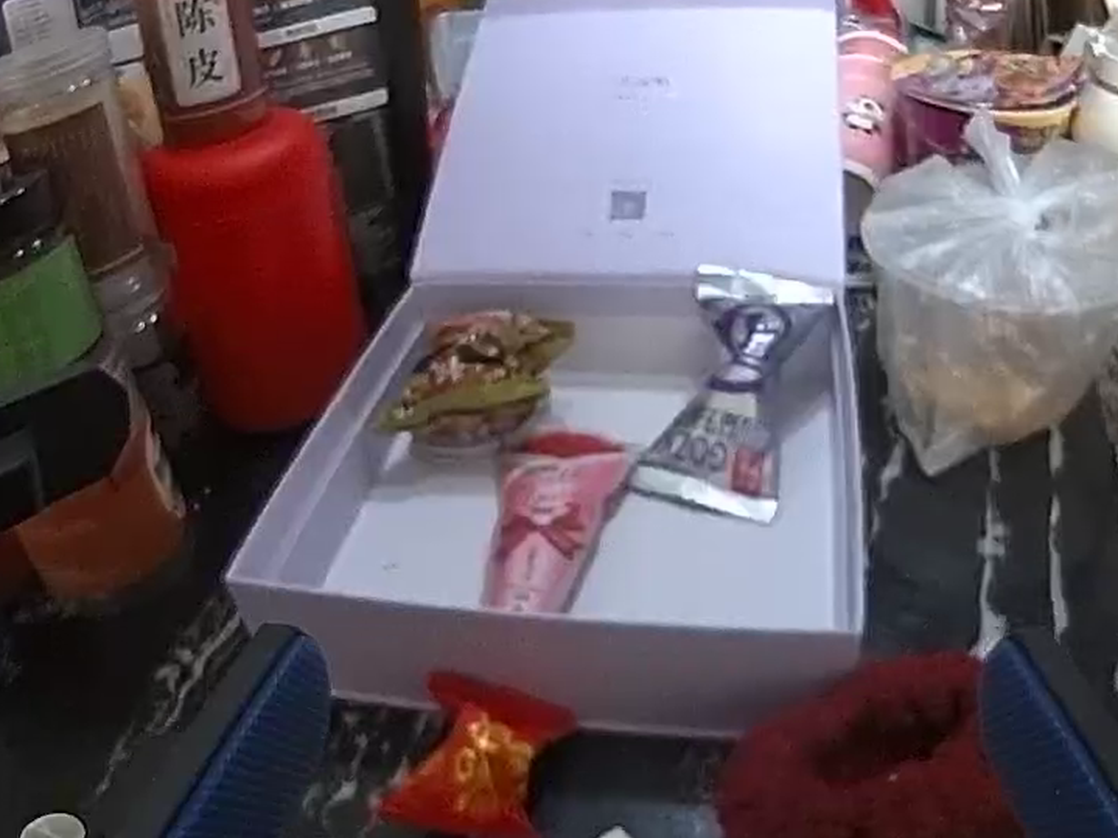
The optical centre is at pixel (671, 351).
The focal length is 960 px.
Write the position of the dark red scrunchie relative to the camera as x, y, z, in centimeters, using the axes x right, y forward, z up.

(5.9, 25.0, -11.9)

What is the 3D position of the silver sachet relative to the camera, given as x, y, z in centimeters with axes x right, y forward, z up?

(3.4, 41.9, -1.2)

